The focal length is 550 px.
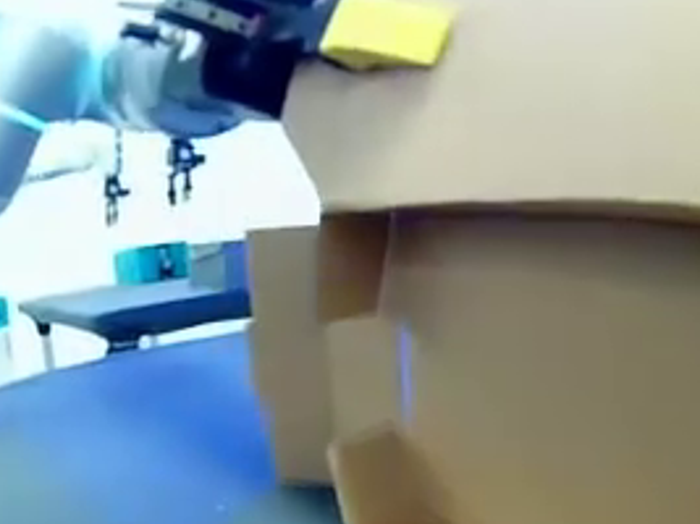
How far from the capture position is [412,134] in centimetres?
17.1

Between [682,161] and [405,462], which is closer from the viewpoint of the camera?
[682,161]

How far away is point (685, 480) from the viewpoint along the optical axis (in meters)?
0.136

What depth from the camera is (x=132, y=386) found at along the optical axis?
510 millimetres

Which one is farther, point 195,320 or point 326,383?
point 195,320

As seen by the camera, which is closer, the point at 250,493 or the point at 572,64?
the point at 572,64

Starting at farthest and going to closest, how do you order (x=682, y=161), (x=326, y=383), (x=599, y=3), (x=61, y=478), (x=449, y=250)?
1. (x=61, y=478)
2. (x=326, y=383)
3. (x=449, y=250)
4. (x=599, y=3)
5. (x=682, y=161)

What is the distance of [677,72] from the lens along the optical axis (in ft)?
0.352

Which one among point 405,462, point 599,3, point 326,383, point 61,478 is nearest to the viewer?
point 599,3

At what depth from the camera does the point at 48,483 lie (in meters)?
0.289

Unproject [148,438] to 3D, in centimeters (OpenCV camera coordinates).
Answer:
(-14.8, 11.8, 36.2)

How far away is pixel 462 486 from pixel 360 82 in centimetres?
16.6

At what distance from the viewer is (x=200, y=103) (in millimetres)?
302

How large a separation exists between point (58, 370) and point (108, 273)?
7.905 ft

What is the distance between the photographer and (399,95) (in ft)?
0.587

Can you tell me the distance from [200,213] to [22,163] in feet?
9.239

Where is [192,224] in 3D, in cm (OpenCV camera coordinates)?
(-89.7, -24.7, 306.8)

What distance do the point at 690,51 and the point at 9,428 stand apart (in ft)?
1.663

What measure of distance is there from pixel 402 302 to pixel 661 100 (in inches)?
5.45

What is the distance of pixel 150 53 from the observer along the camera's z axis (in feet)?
0.989

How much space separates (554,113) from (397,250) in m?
0.104

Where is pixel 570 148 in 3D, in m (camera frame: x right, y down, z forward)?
(0.053, -0.031, 0.128)

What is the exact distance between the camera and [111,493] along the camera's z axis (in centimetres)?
27.4
